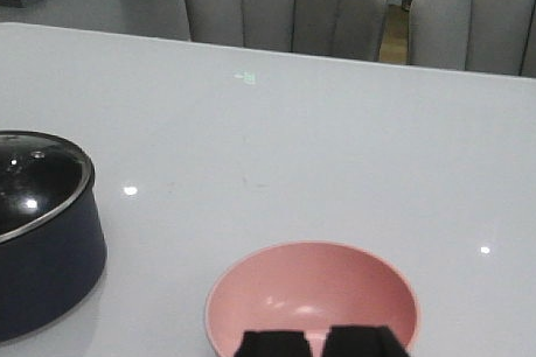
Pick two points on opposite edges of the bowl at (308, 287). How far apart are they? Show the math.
Real size ~ 13.0 cm
Edges: (207, 304), (417, 304)
Size in the image = 417 - 207 = 210 px
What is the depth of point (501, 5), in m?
1.188
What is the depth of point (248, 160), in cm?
63.4
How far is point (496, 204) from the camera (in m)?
0.560
